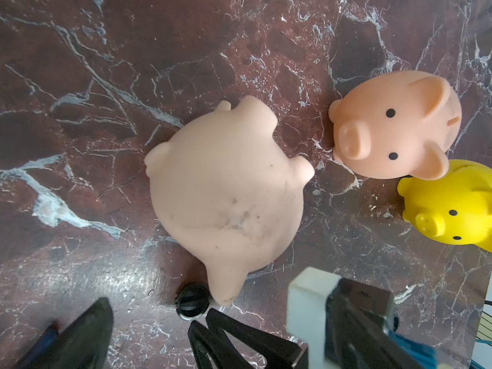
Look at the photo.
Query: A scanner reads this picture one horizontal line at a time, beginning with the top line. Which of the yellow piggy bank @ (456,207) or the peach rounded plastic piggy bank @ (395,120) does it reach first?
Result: the peach rounded plastic piggy bank
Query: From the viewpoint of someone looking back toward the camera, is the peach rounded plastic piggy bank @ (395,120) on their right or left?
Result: left
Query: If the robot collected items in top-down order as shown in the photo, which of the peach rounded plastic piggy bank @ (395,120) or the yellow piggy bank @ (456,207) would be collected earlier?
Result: the peach rounded plastic piggy bank
